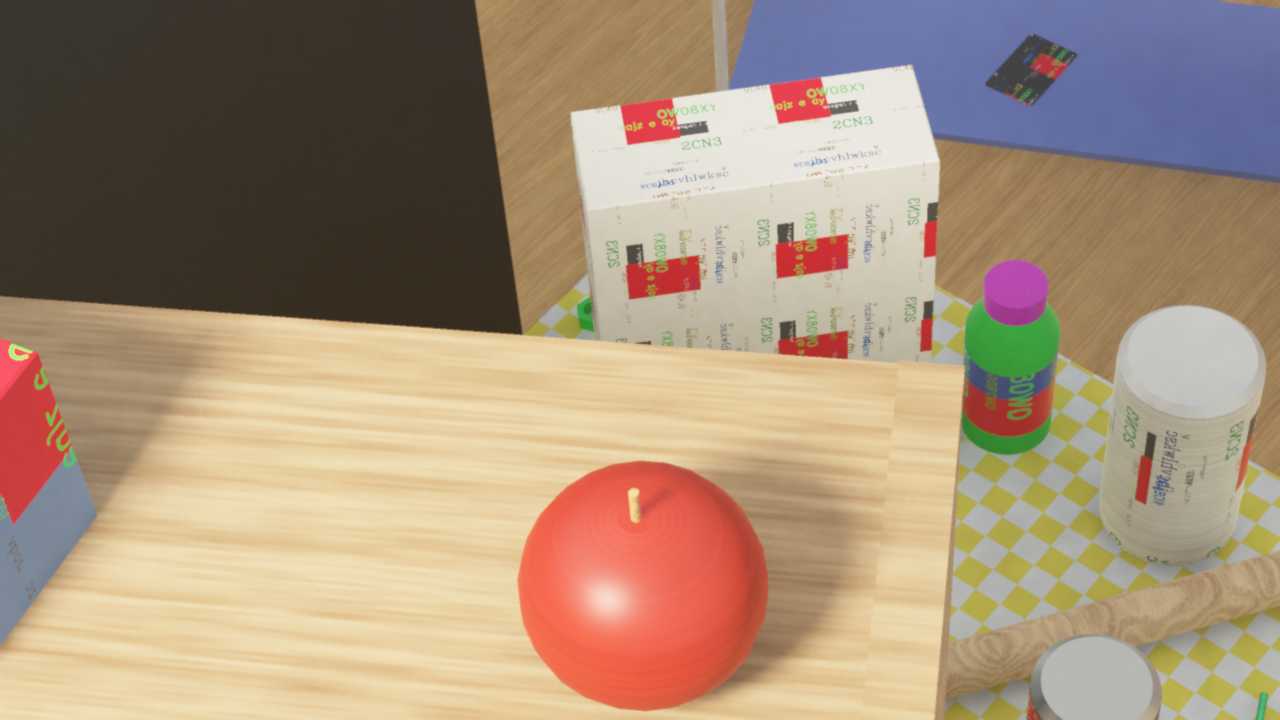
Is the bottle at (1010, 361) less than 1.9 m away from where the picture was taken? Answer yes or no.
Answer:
yes
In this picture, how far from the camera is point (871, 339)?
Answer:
1.26 m
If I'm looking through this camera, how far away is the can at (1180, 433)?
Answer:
1.20 m
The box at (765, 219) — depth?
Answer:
1.19 m
